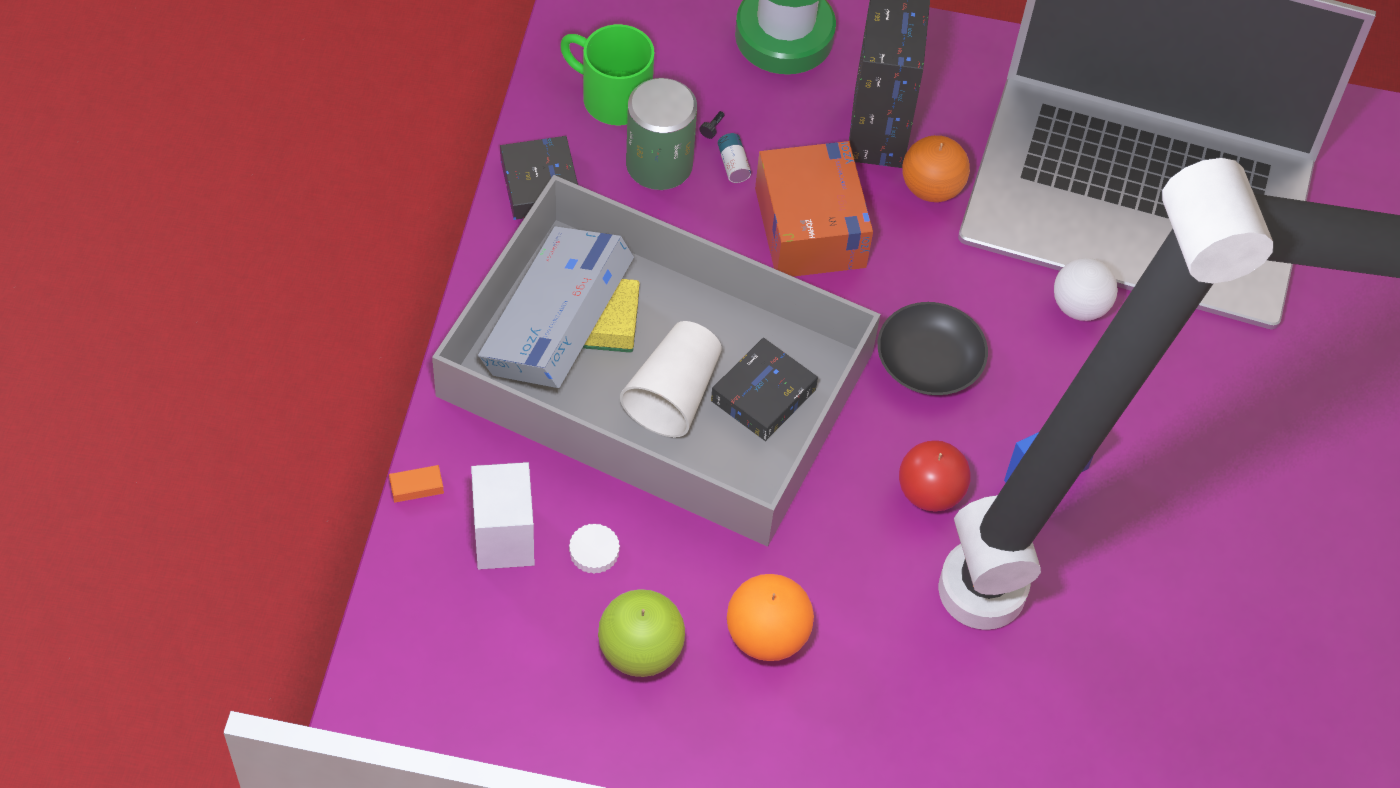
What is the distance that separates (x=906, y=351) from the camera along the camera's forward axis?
8.052 ft

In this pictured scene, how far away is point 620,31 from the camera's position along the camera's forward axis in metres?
2.578

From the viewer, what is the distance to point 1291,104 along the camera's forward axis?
2.556 metres

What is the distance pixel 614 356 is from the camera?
7.987 feet

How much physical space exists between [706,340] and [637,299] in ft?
0.340

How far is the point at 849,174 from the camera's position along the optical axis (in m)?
2.493

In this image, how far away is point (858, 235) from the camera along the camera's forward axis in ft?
8.061

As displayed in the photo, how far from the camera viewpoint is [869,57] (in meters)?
2.446

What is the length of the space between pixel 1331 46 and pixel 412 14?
5.110 ft

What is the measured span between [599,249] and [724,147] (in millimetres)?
252

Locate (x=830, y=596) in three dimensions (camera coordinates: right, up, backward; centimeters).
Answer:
(12.9, -20.0, -230.2)

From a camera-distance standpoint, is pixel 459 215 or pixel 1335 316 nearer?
pixel 1335 316

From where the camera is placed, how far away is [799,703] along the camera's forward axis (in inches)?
88.16

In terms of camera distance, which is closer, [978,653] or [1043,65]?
[978,653]

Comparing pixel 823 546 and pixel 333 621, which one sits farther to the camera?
pixel 333 621

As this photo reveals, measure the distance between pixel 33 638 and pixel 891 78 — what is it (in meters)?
1.340

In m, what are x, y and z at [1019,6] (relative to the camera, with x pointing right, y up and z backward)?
(0.497, 0.603, -3.619)

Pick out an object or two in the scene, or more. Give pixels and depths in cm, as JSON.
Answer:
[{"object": "cap", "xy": [594, 548], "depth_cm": 230.4}]
